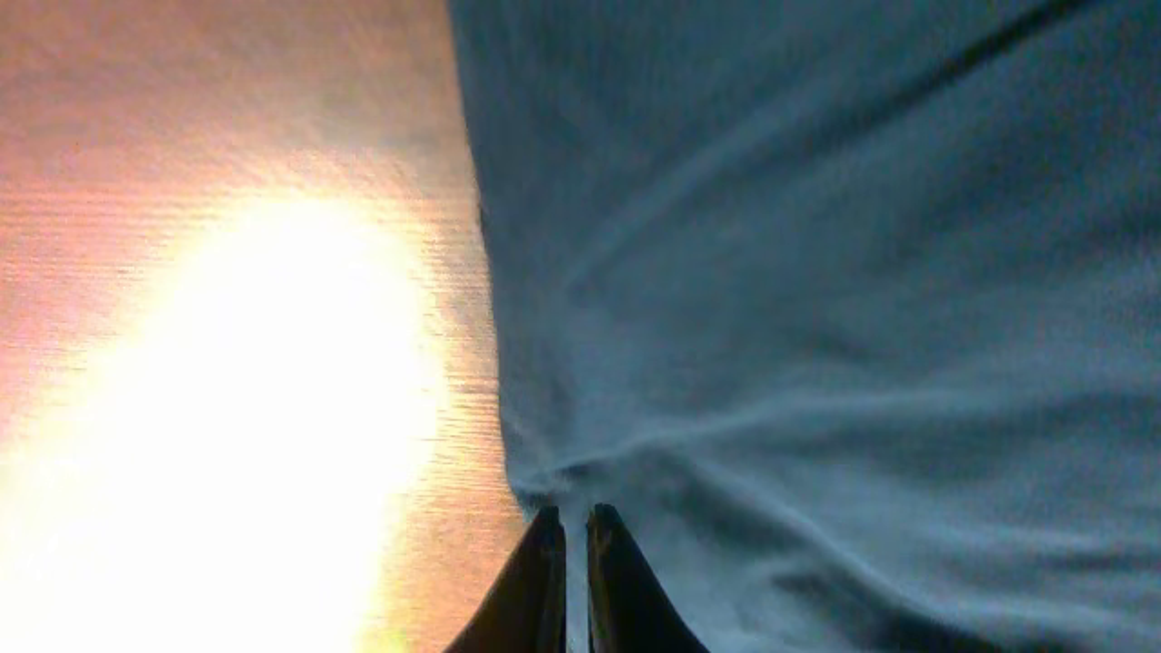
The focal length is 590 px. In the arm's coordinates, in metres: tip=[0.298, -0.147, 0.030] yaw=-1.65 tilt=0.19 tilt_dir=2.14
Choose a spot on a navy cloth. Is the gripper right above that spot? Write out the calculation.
Navy cloth: pixel (820, 191)
Going straight down, the gripper lands at: (611, 367)
Error right in the picture ≈ 0.037 m
Error up in the picture ≈ 0.043 m
Picture right, in the arm's axes = (cos(yaw), sin(yaw)) = (cos(-1.65), sin(-1.65)) = (-0.079, -0.997)
Picture up, in the arm's axes = (-sin(yaw), cos(yaw)) = (0.997, -0.079)
Move = error right * picture right + error up * picture up = 0.037 * (-0.079, -0.997) + 0.043 * (0.997, -0.079) = (0.040, -0.040) m
New position = tip + move = (0.298, -0.147) + (0.040, -0.040) = (0.338, -0.187) m
Distance to move = sqrt(0.040^2 + (-0.040)^2) = 0.057 m
Lined up (within 0.02 m)? 0.057 >= 0.02, so no
